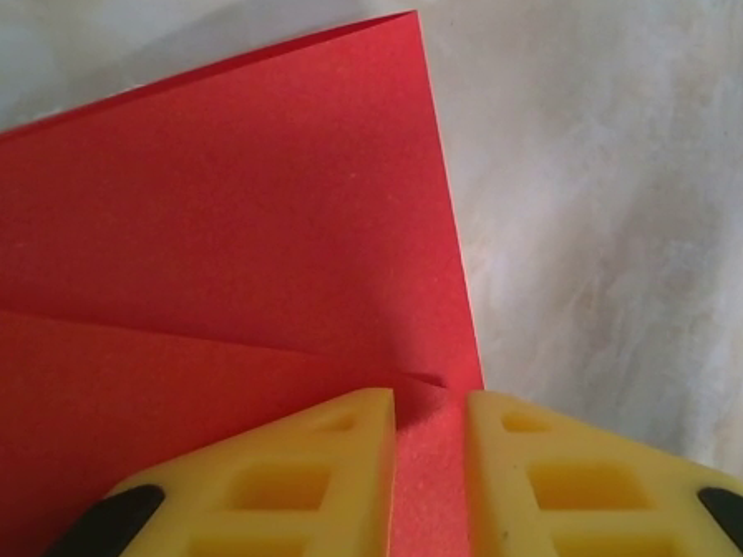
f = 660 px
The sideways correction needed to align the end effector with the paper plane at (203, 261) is 0.025 metres left.
